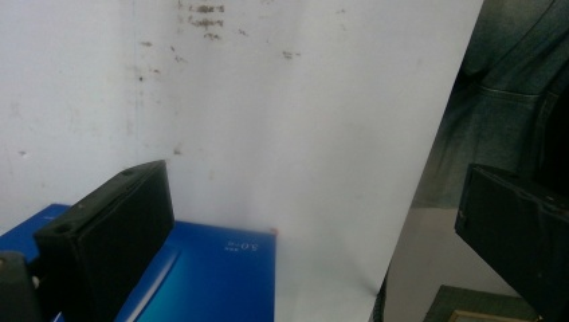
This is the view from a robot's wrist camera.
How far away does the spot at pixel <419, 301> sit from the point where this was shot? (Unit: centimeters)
124.4 centimeters

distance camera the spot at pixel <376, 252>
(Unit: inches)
13.7 inches

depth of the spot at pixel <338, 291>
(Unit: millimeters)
367 millimeters

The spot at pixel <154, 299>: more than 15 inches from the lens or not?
No

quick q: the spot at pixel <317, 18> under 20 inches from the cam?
Yes

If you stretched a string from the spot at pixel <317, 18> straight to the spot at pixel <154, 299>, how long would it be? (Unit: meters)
0.269 meters

